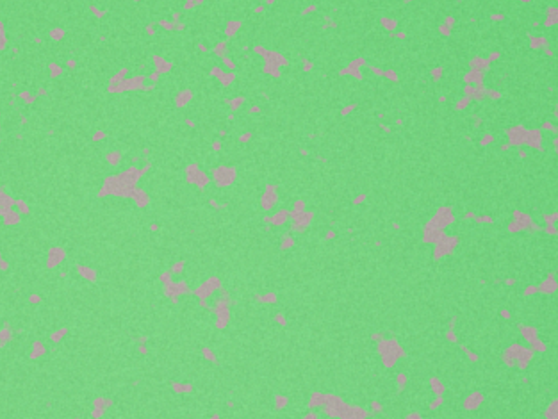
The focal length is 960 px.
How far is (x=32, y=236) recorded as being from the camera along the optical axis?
212 mm

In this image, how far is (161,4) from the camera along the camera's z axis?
245mm

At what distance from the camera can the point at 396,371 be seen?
201 mm

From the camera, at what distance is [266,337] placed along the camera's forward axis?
203 millimetres

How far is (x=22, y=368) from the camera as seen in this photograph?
7.77 inches

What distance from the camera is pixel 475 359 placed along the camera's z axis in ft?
0.666
